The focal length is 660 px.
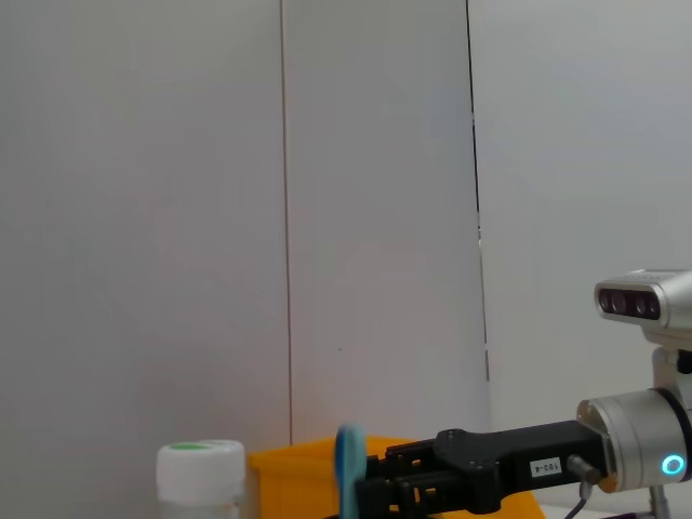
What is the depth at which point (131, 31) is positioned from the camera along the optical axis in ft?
1.752

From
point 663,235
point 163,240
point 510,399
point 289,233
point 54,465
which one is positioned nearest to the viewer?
point 54,465

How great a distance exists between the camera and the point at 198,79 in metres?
0.585

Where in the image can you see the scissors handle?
(348, 466)

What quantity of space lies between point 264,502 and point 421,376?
296 mm

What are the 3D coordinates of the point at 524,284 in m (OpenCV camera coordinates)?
(0.258, 0.031, 0.916)

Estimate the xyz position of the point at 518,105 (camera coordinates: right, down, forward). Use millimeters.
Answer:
(256, -224, 943)

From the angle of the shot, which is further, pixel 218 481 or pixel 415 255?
pixel 415 255

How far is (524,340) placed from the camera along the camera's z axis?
35.83 inches

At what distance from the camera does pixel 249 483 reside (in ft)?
1.918

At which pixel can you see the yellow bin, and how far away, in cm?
(297,470), 55.1 cm

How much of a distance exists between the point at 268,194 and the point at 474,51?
51.0 centimetres

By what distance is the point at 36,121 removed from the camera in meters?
0.465

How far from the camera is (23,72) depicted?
460 millimetres

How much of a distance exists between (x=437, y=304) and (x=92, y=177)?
1.626 feet

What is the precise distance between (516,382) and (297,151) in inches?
18.31

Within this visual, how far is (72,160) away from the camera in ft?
1.586

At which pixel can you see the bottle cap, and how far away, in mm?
(200, 460), 237 mm

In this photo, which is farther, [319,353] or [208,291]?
[319,353]

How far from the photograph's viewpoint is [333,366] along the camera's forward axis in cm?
68.9
